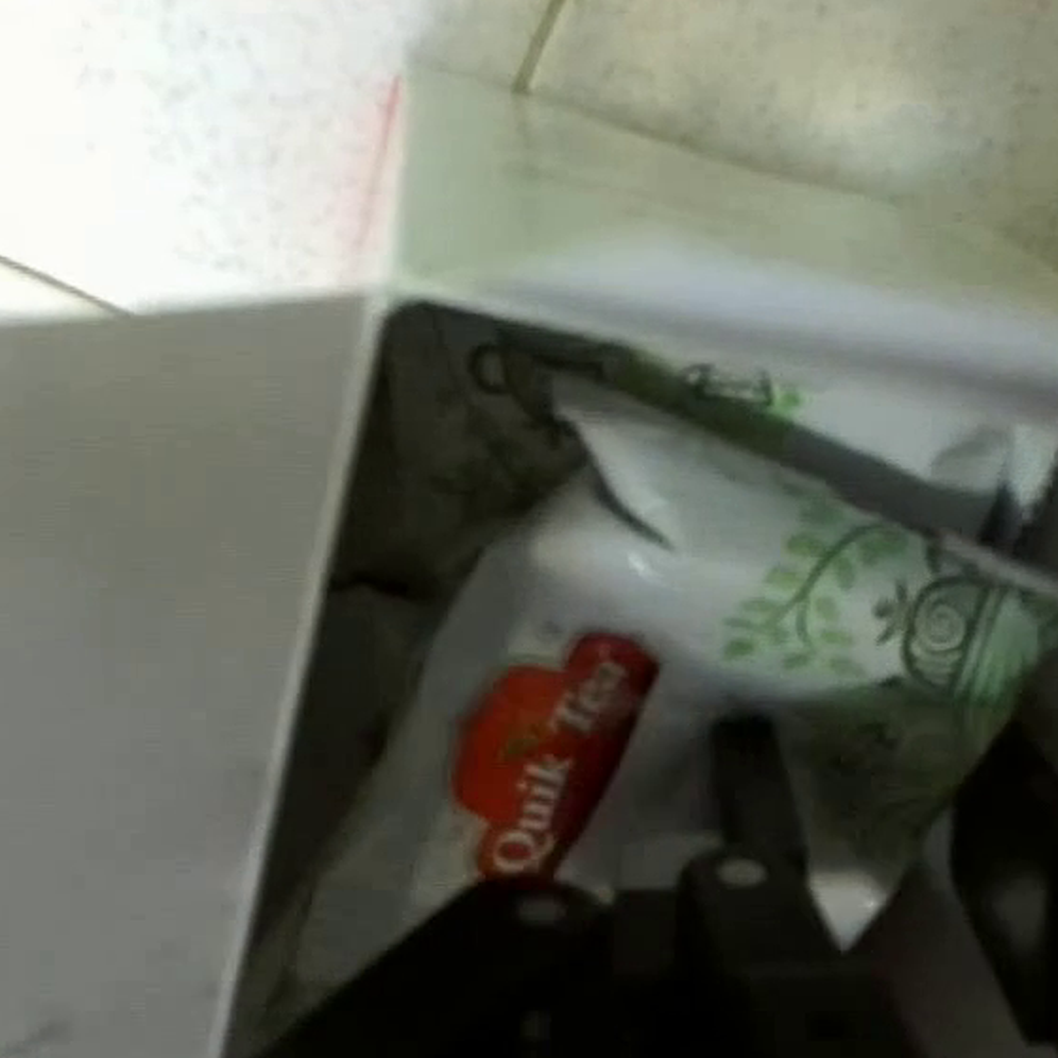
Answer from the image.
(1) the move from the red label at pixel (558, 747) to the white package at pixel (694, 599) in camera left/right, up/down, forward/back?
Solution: Right: 1.5 centimeters; up: 1.6 centimeters; forward: 0.3 centimeters
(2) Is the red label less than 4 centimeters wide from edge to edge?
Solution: Yep
